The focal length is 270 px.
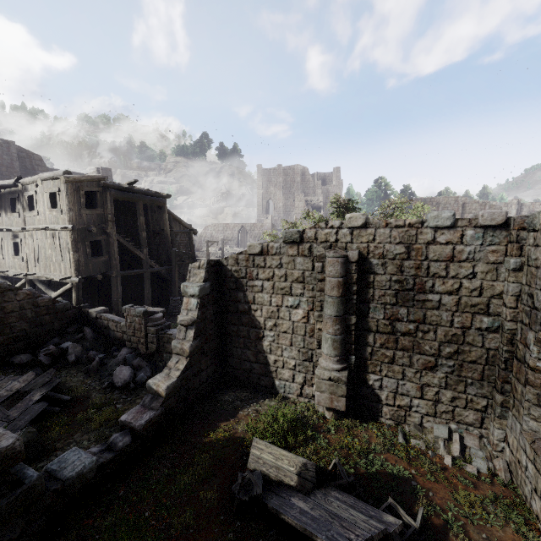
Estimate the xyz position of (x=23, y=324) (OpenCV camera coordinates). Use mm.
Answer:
(-11469, 2490, 12547)

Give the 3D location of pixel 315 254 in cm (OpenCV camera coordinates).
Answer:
(153, -53, 917)

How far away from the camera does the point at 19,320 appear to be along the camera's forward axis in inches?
488

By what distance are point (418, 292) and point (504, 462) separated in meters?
4.73

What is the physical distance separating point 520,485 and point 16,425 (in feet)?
45.5

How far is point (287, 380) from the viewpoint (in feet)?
33.5

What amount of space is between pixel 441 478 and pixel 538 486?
184 centimetres

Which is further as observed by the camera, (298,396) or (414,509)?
(298,396)

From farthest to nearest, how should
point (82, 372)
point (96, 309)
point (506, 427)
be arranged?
point (96, 309) → point (82, 372) → point (506, 427)

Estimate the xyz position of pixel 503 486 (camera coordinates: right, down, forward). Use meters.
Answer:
(5.63, 5.22, 6.54)

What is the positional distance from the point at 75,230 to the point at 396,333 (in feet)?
53.6

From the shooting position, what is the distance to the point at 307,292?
9461mm

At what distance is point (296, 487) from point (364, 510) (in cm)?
165

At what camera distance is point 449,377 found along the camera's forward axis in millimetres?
7965

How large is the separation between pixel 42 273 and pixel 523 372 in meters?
22.0

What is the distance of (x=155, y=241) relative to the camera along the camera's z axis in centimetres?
2253

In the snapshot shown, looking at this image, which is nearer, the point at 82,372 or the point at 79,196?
the point at 82,372

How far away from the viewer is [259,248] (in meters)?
9.90

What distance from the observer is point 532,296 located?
625cm

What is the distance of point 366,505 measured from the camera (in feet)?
17.9

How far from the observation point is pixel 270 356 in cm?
1038

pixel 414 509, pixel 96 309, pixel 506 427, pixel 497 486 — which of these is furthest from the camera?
pixel 96 309

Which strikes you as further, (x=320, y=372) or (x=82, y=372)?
(x=82, y=372)
